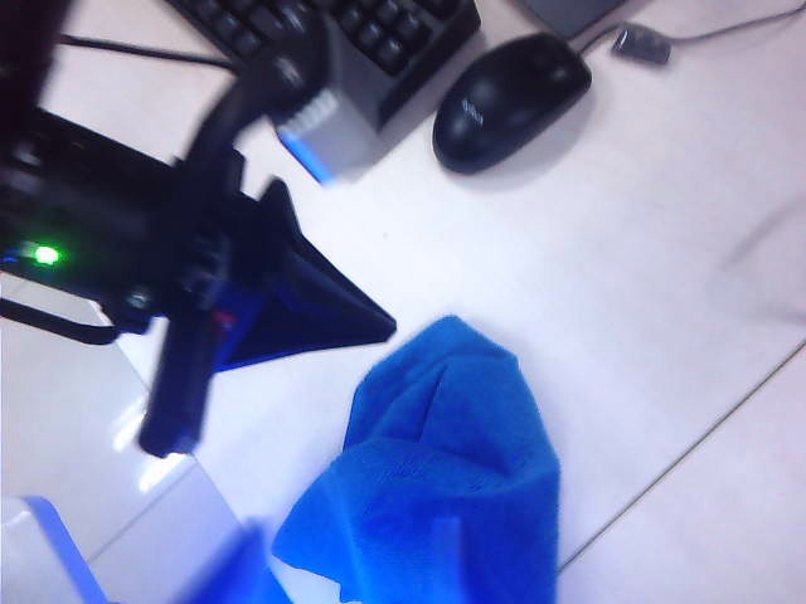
(1) Give the black mouse's location relative to the fingertip point as (x, y, z) in inches; axes follow the camera with x right, y down, z forward.
Solution: [3.0, -6.7, 10.3]
